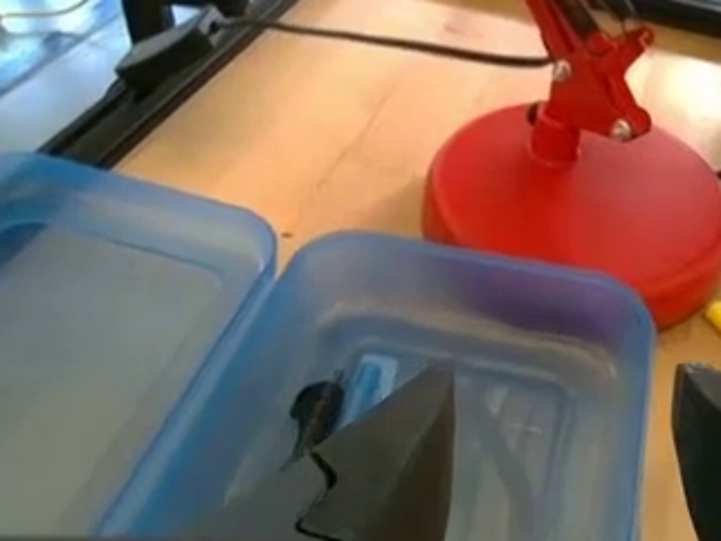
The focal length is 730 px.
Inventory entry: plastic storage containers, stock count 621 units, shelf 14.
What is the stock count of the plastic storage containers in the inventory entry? 621 units
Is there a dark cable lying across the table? Yes, there is.
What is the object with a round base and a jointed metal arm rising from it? It appears to be a desk lamp.
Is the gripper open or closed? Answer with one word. Open
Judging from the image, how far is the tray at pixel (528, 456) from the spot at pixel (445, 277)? 79 mm
